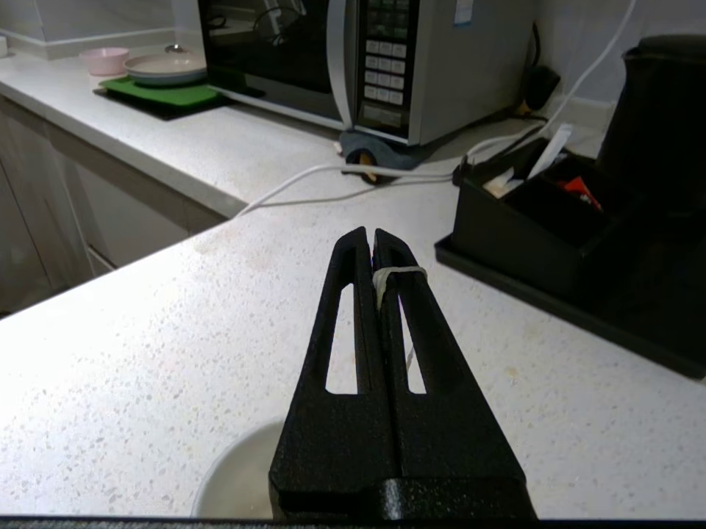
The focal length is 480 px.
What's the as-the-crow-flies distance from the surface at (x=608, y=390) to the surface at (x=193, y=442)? 29.5 cm.
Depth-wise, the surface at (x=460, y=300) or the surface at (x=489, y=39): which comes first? The surface at (x=460, y=300).
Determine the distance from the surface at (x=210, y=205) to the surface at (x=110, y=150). 29.9 cm.
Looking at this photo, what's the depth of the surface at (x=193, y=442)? 30.8 cm.
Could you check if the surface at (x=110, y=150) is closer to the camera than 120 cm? Yep.
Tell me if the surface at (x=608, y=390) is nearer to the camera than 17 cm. Nope.
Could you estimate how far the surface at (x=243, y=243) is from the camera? 51.0 cm.
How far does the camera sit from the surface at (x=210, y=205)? 65.8 cm.
